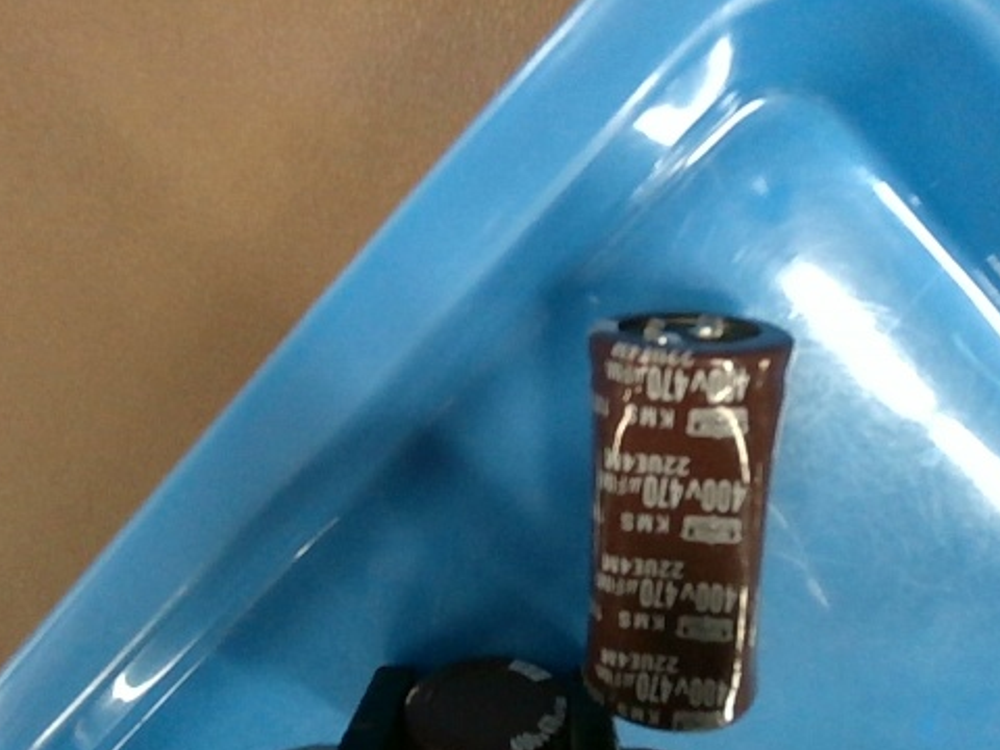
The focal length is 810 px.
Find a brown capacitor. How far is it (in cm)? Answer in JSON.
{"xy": [688, 386], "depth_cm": 10.6}
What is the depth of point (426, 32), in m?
0.121
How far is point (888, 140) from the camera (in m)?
0.119
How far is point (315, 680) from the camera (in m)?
0.159
